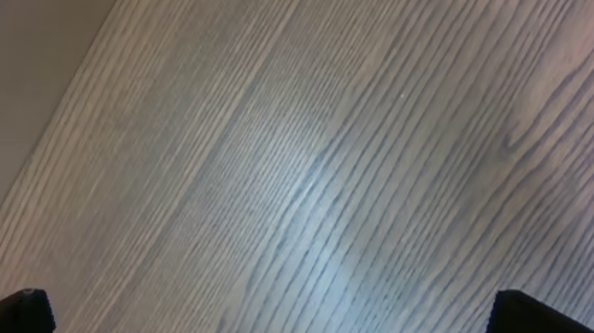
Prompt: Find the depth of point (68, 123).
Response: 43.6 cm

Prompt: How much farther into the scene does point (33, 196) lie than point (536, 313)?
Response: 35.5 cm

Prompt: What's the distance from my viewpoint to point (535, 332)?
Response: 8.3 cm

